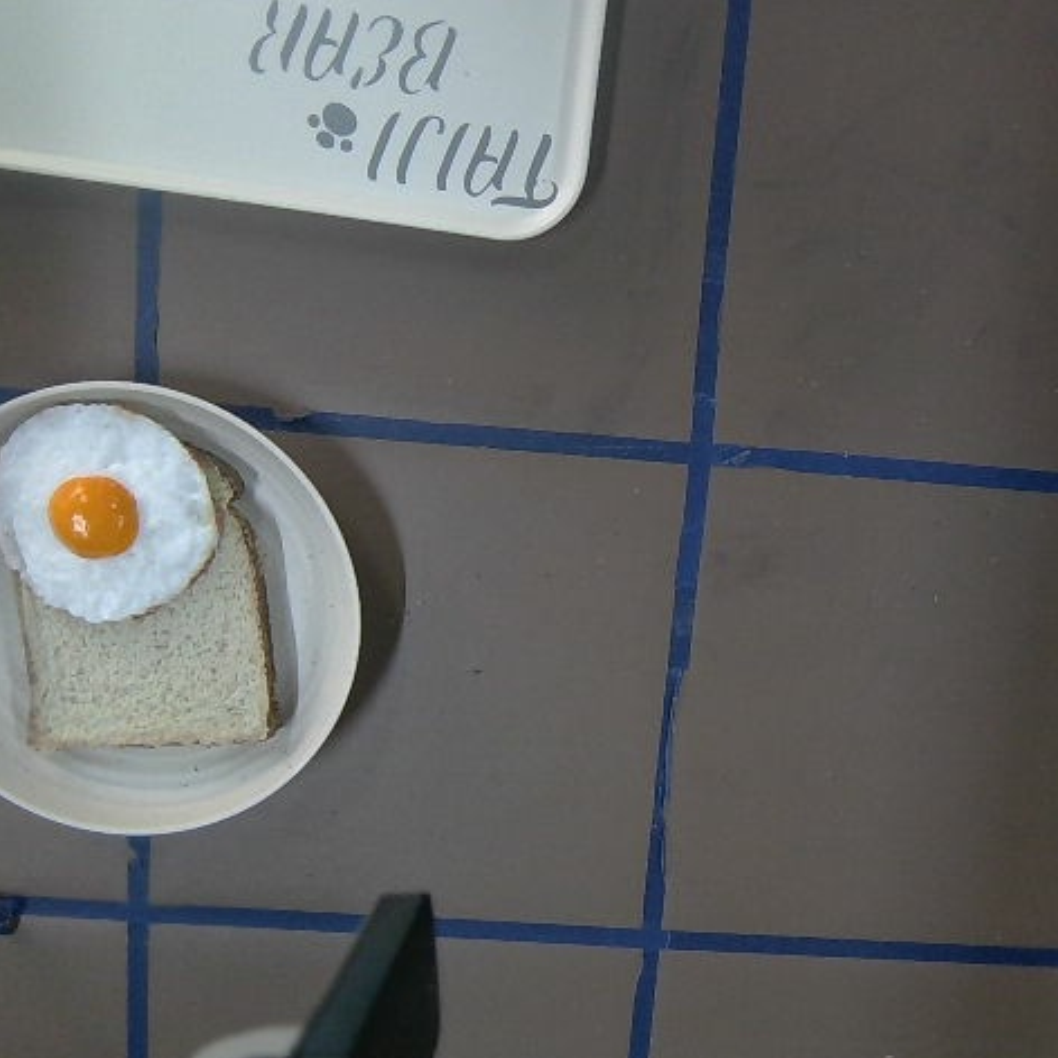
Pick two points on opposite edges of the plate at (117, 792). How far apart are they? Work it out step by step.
Real size ≈ 20.0 cm
Opposite edges: (153, 386), (153, 832)
Apparent size = 832 - 386 = 446 px
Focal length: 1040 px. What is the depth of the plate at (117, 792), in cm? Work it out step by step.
Distance = focal length × real size / apparent size = 1040 × 20.0 / 446 = 46.6 cm
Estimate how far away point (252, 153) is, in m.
0.44
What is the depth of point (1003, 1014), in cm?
52.4
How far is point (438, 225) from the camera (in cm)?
44.1
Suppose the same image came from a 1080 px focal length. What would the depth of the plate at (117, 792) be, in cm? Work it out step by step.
Distance = focal length × real size / apparent size = 1080 × 20.0 / 446 = 48.4 cm
